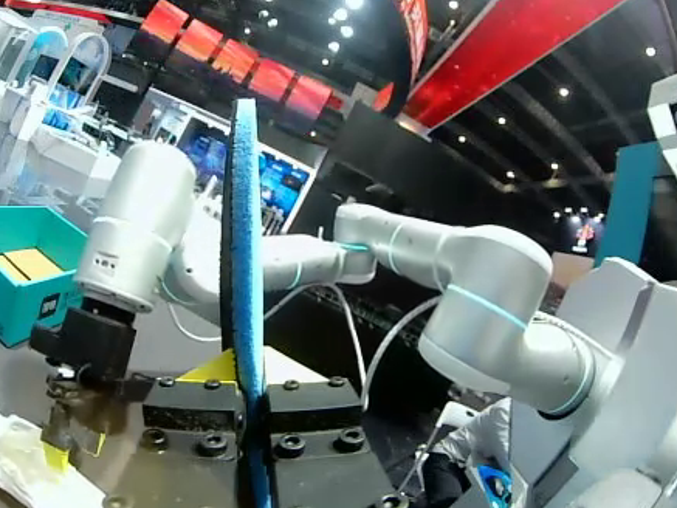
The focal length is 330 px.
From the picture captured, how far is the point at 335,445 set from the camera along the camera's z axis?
7.5cm

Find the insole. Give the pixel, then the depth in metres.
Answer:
(245, 295), 0.091 metres

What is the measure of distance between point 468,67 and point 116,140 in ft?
18.503

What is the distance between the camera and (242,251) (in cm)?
9.0

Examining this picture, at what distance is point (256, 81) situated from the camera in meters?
5.771

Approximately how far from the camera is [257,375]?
0.092 m

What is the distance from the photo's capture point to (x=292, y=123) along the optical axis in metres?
6.087

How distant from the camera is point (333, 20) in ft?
15.325

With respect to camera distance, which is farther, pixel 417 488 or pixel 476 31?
pixel 476 31

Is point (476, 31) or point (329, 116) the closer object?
point (476, 31)

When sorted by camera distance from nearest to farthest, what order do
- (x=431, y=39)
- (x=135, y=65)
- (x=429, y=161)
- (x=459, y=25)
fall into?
(x=429, y=161) < (x=459, y=25) < (x=431, y=39) < (x=135, y=65)

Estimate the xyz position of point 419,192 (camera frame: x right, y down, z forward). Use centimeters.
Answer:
(61.3, -44.1, 238.1)

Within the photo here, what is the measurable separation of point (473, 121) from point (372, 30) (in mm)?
2496

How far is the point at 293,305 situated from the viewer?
92.78 inches

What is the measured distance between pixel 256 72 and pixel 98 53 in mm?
3168

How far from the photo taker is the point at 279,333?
92.88 inches

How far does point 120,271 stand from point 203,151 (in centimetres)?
631.4

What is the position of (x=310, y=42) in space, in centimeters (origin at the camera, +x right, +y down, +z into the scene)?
(-36.3, -416.1, 553.2)
